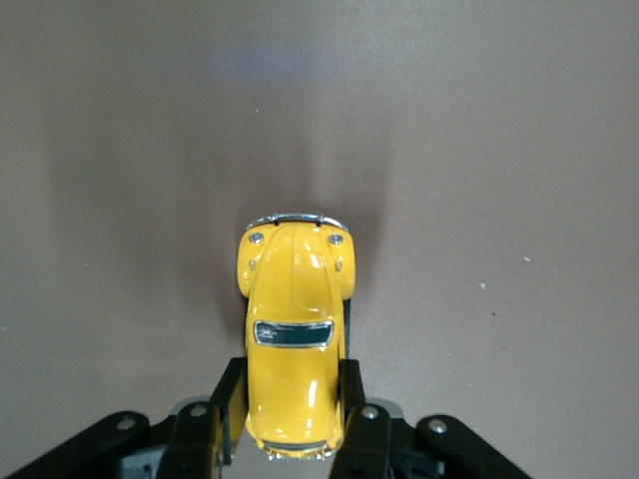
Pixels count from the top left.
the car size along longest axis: 0.093 meters
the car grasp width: 0.038 meters
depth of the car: 0.136 meters
